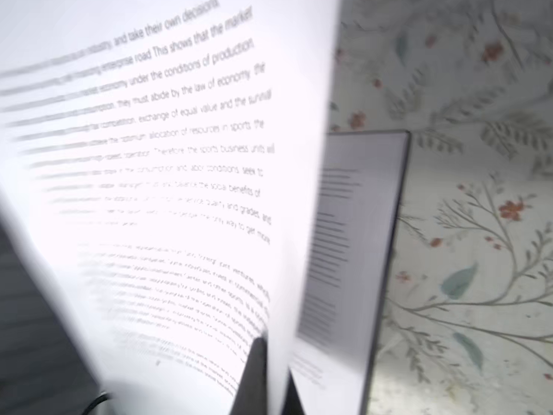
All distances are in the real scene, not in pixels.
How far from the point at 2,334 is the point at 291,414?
0.714 m

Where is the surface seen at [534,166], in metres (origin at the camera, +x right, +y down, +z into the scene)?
(0.177, -0.026, 0.179)

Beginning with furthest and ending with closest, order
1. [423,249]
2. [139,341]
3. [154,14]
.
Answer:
[423,249], [139,341], [154,14]

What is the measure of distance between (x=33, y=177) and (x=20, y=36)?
6.2 centimetres

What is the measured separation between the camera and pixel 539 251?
173mm

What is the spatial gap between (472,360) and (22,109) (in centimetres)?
31.3

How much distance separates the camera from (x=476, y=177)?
198 millimetres

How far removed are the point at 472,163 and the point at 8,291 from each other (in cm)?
75.7

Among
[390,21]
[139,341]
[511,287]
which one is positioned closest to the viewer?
[139,341]

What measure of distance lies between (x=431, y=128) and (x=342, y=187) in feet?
0.292

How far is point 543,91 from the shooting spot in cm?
17.9

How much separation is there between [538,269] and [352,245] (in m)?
0.126

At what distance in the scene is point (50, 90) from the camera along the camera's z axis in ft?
0.360

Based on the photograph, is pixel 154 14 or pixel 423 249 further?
pixel 423 249

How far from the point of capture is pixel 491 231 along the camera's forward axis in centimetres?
18.9

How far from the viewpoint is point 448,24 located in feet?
0.718

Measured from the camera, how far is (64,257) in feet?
0.463

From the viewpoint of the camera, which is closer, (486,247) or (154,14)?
(154,14)

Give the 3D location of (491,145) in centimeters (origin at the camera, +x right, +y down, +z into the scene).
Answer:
(16.1, -4.4, 19.4)

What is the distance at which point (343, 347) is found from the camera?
0.245 meters

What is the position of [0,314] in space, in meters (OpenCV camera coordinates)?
(-0.540, 0.195, 0.472)

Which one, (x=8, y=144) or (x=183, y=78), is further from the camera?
(x=8, y=144)

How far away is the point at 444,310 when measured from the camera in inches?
7.97
